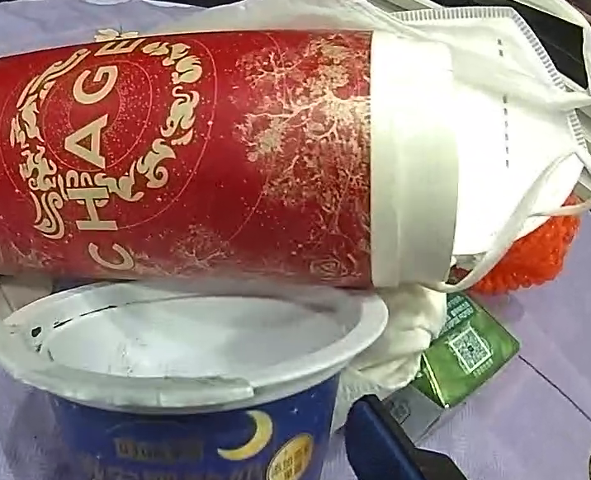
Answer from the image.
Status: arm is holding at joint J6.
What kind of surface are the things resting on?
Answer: A pale purple surface
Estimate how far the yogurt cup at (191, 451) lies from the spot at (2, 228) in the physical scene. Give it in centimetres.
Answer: It's about 8.4 centimetres.
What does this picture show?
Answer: A red cylindrical container with a white end lies on its side above an open blue and white tub, with a white face mask and other small items around them.
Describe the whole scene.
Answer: Several everyday items are crowded together in a close-up view. A red container with gold-coloured decoration lies across the top, and below it is an open tub with a white rim and a moon design on its dark blue side. To the right are a white face mask, something bright orange with a bumpy texture, and a green packet with a QR code.
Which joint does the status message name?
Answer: J6
